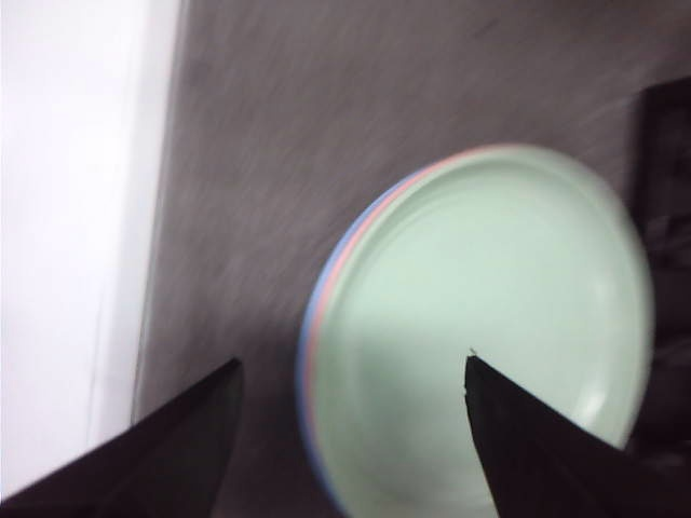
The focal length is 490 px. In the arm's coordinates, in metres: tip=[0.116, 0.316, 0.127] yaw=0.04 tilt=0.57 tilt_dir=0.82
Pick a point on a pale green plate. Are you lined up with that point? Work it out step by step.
Pale green plate: pixel (504, 256)
Where the gripper would land: (251, 323)
Gap right in the image: about 0.145 m
Gap up in the image: about 0.034 m
Image right, in the arm's axes = (cos(yaw), sin(yaw)) = (cos(0.04), sin(0.04)) = (0.999, 0.040)
Image up, in the arm's axes = (-sin(yaw), cos(yaw)) = (-0.040, 0.999)
Move = gap right * image right + gap up * image up = 0.145 * (0.999, 0.040) + 0.034 * (-0.040, 0.999) = (0.143, 0.040) m
Target = tip + move = (0.116, 0.316) + (0.143, 0.040) = (0.259, 0.356) m
Distance to move = sqrt(0.143^2 + 0.040^2) = 0.148 m
Lined up (within 0.02 m)? 0.148 >= 0.02, so no
